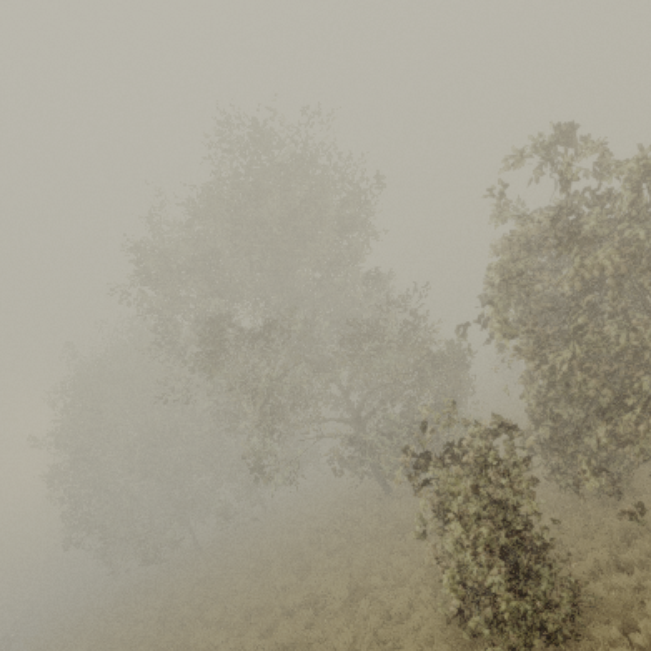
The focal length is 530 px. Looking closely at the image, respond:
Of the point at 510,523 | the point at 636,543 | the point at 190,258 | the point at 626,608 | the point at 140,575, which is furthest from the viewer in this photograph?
the point at 140,575

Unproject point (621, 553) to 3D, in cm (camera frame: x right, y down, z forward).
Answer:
(553, 431, 979)

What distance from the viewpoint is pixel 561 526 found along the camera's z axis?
38.7 feet

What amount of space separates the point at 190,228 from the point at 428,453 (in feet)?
59.9

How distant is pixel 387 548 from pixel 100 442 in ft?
87.8

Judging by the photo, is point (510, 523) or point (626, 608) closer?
point (510, 523)

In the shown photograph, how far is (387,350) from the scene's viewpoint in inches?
847

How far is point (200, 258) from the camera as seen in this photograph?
2348 cm

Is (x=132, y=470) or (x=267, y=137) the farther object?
(x=132, y=470)

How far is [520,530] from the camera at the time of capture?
21.4ft

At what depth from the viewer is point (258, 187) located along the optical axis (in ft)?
71.2

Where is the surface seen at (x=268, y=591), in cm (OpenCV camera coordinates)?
(-198, 923, 1757)

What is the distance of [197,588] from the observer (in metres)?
24.1

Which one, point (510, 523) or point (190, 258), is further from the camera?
point (190, 258)

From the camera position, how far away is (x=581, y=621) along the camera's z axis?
24.5ft

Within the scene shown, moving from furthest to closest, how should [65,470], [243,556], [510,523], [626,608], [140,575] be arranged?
[140,575], [65,470], [243,556], [626,608], [510,523]

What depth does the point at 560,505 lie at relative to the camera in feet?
43.6

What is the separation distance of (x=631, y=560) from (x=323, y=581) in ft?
30.8

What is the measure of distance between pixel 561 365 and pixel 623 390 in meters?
1.16

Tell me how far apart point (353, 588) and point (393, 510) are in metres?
6.22
